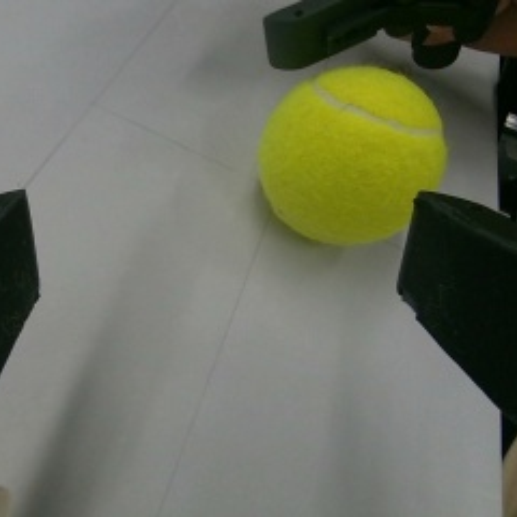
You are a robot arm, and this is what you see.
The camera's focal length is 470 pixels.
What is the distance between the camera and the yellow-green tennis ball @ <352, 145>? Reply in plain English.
Roughly 150 millimetres.
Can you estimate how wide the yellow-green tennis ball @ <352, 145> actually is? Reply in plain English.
61 millimetres
